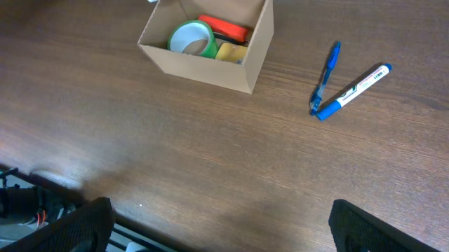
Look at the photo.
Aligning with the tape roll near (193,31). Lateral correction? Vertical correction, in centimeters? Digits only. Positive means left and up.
(6, 5)
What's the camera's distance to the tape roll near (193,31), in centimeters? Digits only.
44
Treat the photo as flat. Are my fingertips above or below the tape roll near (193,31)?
below
